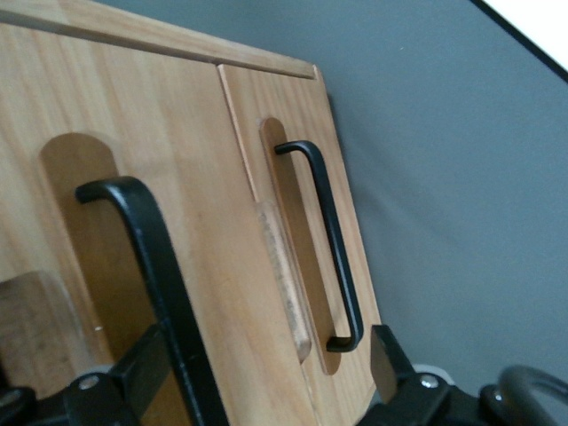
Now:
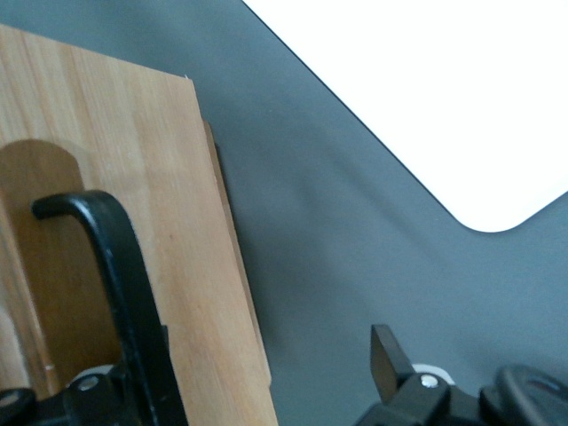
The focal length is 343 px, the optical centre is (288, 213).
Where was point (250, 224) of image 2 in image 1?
[369, 184]
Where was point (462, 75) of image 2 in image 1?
out of view
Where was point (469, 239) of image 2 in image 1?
out of view
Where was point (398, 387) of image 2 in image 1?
on the gripper
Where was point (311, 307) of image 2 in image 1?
[442, 276]
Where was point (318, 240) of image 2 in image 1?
[456, 200]
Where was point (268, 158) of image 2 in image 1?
[395, 106]
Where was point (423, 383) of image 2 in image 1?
on the gripper
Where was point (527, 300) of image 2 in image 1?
out of view
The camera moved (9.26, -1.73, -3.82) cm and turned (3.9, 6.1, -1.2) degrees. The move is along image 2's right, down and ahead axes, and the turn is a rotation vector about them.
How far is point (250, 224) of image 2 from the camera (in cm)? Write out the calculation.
Same point in image 1: (369, 184)
Lens distortion: small
With the camera's turn undone = (369, 184) rotated by (-3.9, -6.1, 1.2) degrees = (331, 209)
Parallax in x = 331 - 250 = 81 px
Pixels from centre = 331 - 288 = 43 px
Depth = (focal length · move right - pixels from centre · move ahead) / parallax = (343 · 9.26 - 43 · (-3.82)) / 81 = (3176.18 - (-164.26)) / 81 = 3340.44 / 81 = 41.2 cm
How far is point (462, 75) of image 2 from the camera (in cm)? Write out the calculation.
Same point in image 1: out of view, so can't triangulate
Depth by eye ≈ 29.4 cm
